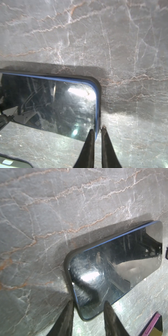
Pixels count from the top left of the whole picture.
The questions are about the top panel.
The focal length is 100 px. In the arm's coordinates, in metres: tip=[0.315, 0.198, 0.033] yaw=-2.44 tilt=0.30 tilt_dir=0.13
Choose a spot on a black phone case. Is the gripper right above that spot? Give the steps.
Black phone case: pixel (98, 85)
Where the gripper would land: (100, 122)
Error right in the picture ≈ -0.003 m
Error up in the picture ≈ 0.042 m
Picture right, in the arm's axes = (cos(yaw), sin(yaw)) = (cos(-2.44), sin(-2.44)) = (-0.764, -0.645)
Picture up, in the arm's axes = (-sin(yaw), cos(yaw)) = (0.645, -0.764)
Move = error right × picture right + error up × picture up = -0.003 × (-0.764, -0.645) + 0.042 × (0.645, -0.764) = (0.029, -0.030) m
Target = tip + move = (0.315, 0.198) + (0.029, -0.030) = (0.344, 0.168) m
Length of the move = √(0.029² + (-0.030)²) = 0.042 m
Lined up (within 0.02 m)? 0.042 ≥ 0.02, so no
